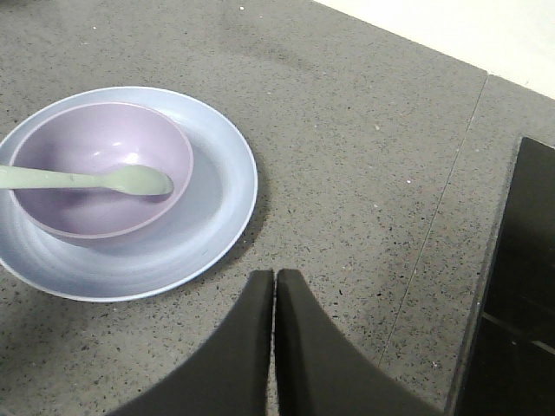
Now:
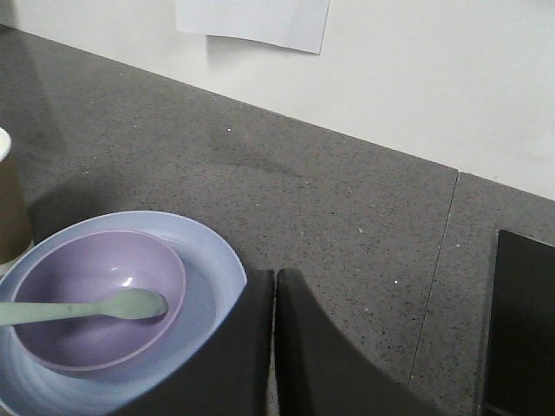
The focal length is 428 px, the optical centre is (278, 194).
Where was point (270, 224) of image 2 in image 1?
[282, 114]
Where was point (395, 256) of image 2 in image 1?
[410, 156]
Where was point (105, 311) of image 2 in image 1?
[108, 184]
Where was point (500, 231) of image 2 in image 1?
[523, 139]
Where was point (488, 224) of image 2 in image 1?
[512, 131]
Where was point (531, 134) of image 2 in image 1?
out of view
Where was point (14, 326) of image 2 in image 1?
[13, 190]
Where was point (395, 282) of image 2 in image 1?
[408, 181]
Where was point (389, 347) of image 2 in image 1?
[395, 242]
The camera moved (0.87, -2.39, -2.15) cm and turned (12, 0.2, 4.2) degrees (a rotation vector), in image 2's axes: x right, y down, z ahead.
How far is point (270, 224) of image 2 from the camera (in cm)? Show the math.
In image 1: (282, 114)
Lens distortion: small
Corrected for the turn = (282, 114) rotated by (-12, -0.2, -4.2) degrees = (278, 204)
Disparity in y = 204 - 224 = -20 px
Pixels from centre = 204 - 194 = 10 px
Depth = (focal length * move down - pixels from centre * move ahead) / disparity = (428 * (-2.39) - 10 * (-2.15)) / (-20) = (-1022.92 - (-21.5)) / (-20) = -1001.42 / (-20) = 50.1 cm
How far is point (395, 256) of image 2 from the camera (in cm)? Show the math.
In image 1: (410, 156)
Lens distortion: small
Corrected for the turn = (410, 156) rotated by (-12, -0.2, -4.2) degrees = (409, 236)
Disparity in y = 236 - 256 = -20 px
Pixels from centre = 236 - 194 = 42 px
Depth = (focal length * move down - pixels from centre * move ahead) / disparity = (428 * (-2.39) - 42 * (-2.15)) / (-20) = (-1022.92 - (-90.3)) / (-20) = -932.62 / (-20) = 46.6 cm
